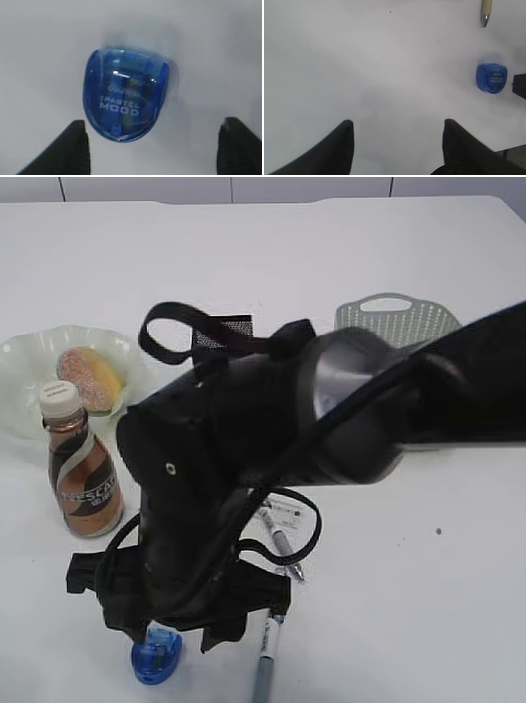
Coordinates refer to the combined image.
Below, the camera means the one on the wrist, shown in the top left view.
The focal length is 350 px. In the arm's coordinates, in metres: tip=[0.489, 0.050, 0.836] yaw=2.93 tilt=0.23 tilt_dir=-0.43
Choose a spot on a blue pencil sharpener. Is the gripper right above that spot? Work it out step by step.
Blue pencil sharpener: pixel (126, 95)
Spot straight below the gripper: (168, 82)
Gap right in the image ≈ -0.017 m
Gap up in the image ≈ -0.004 m
Image right, in the arm's axes = (cos(yaw), sin(yaw)) = (cos(2.93), sin(2.93)) = (-0.978, 0.210)
Image up, in the arm's axes = (-sin(yaw), cos(yaw)) = (-0.210, -0.978)
Move = gap right · image right + gap up · image up = -0.017 · (-0.978, 0.210) + (-0.004) · (-0.210, -0.978) = (0.017, 0.000) m
New position = tip + move = (0.489, 0.050) + (0.017, 0.000) = (0.506, 0.050) m
Length of the move = √(0.017² + 0.000²) = 0.017 m
Lined up (within 0.02 m)? 0.017 < 0.02, so yes
